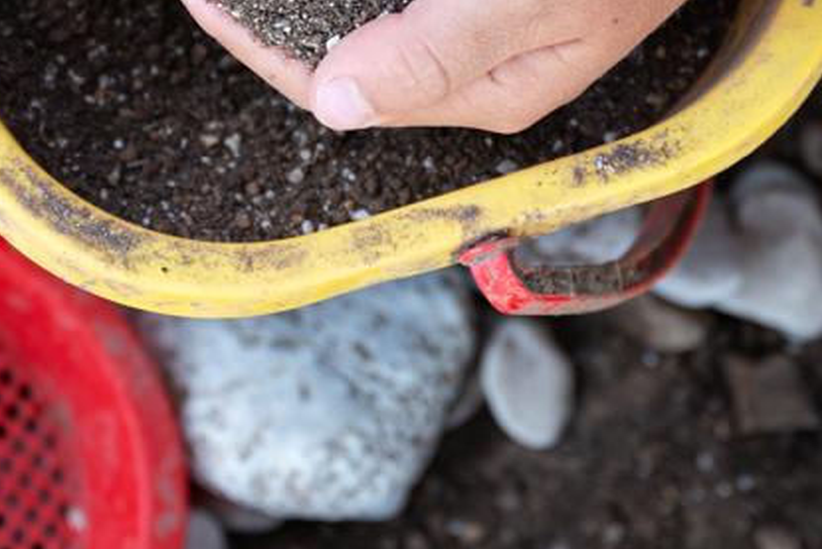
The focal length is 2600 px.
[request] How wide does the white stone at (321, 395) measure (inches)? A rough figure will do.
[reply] 3 in
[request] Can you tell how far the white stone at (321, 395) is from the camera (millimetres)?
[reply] 590 mm
